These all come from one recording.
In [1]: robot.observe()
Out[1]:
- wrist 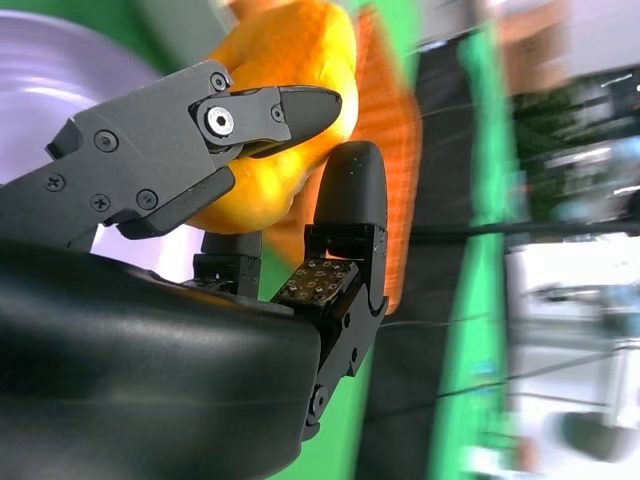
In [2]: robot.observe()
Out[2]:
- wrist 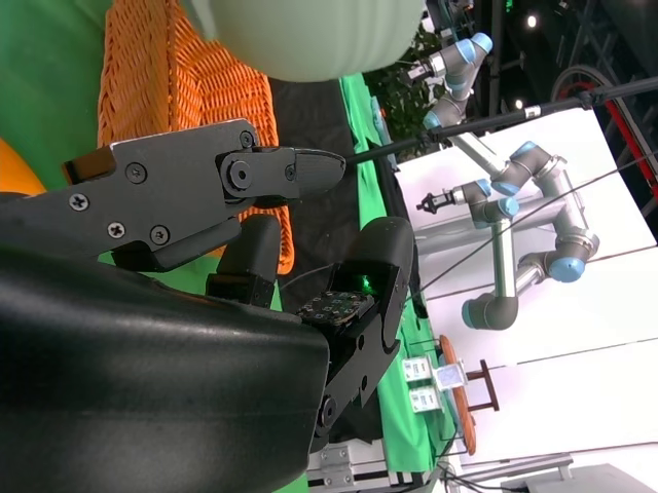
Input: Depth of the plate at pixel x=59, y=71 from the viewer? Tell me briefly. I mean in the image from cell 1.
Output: Around 204 mm.
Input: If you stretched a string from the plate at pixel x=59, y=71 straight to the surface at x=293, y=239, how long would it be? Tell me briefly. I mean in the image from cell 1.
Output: ~185 mm
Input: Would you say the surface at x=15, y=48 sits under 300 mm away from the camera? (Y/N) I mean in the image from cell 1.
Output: Y.
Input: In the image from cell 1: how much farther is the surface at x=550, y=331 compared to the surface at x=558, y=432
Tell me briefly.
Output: The gap is 263 mm.
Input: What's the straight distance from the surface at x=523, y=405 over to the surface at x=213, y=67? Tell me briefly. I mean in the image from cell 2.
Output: Estimated: 1910 mm.
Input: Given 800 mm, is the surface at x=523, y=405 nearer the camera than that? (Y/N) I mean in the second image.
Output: N.
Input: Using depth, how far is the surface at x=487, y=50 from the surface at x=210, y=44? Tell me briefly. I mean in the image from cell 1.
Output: The distance is about 1386 mm.
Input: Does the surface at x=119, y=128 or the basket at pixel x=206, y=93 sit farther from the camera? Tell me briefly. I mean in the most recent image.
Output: The basket at pixel x=206, y=93 is further away.
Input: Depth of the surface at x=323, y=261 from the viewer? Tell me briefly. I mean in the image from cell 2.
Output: It's about 925 mm away.
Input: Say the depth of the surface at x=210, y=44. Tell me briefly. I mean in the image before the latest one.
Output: The camera is 222 mm from the surface at x=210, y=44.
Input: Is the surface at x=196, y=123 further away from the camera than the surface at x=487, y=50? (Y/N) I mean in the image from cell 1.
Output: N.
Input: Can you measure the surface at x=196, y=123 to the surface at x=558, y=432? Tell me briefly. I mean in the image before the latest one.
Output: Roughly 1622 mm in a straight line.
